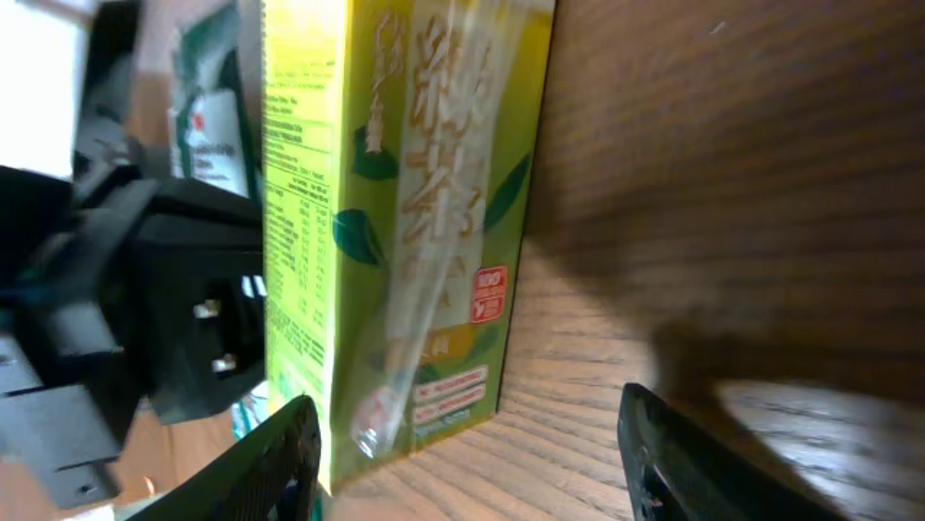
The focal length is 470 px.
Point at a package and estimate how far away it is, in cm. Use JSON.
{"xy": [402, 78], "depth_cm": 8.7}
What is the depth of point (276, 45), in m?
0.099
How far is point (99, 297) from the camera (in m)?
0.111
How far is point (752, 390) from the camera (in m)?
0.083
